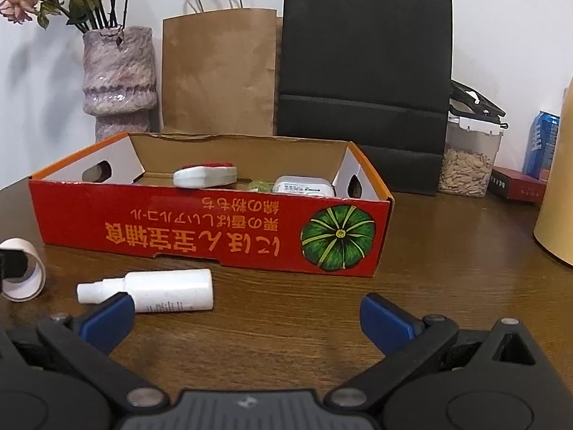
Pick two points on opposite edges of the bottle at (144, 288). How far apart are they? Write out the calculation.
Actual size ≈ 2.9 cm
Opposite edges: (144, 271), (145, 313)
Apparent size = sqrt((145 - 144)^2 + (313 - 271)^2) = 42 px
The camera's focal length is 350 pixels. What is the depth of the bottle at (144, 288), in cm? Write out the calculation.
Depth = focal length * actual size / apparent size = 350 * 2.9 / 42 = 24.2 cm
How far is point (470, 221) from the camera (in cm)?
39.7
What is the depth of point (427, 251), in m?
0.326
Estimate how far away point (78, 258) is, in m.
0.295
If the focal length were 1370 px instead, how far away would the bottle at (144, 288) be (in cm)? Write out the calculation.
Depth = focal length * actual size / apparent size = 1370 * 2.9 / 42 = 94.6 cm
